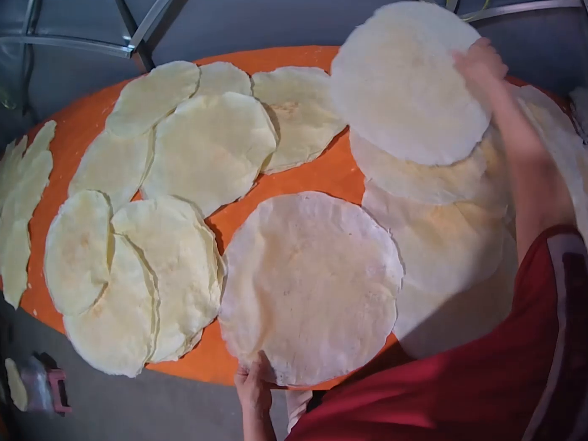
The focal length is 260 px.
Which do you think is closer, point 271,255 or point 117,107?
point 271,255

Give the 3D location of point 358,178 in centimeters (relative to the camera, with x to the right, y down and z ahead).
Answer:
(13.9, -9.1, 54.5)

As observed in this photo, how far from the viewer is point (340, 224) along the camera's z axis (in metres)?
0.512

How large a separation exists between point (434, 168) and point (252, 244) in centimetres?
44.6

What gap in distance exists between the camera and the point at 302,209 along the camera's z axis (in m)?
0.531

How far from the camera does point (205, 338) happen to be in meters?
0.450

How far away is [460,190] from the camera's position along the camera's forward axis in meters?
0.513

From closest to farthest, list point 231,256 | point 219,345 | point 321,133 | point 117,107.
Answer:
point 219,345
point 231,256
point 321,133
point 117,107

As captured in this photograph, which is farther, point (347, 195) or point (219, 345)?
point (347, 195)

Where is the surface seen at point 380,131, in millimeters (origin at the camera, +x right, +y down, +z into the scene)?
(165, -173, 458)

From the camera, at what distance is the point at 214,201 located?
0.544 metres

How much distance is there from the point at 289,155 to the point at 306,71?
1.031 feet

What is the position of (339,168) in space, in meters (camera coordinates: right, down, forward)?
(0.100, -0.116, 0.563)

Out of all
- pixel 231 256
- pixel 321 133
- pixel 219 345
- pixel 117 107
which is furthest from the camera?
pixel 117 107

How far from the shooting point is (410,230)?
0.487 metres

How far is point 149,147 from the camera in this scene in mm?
616

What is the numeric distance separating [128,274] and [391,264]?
56.5 centimetres

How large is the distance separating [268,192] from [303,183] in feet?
0.256

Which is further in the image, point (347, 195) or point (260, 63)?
point (260, 63)

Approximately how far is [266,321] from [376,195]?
1.101 ft

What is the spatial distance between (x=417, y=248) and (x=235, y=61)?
31.53 inches

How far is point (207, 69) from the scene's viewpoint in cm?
73.2

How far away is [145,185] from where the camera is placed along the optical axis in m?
0.580
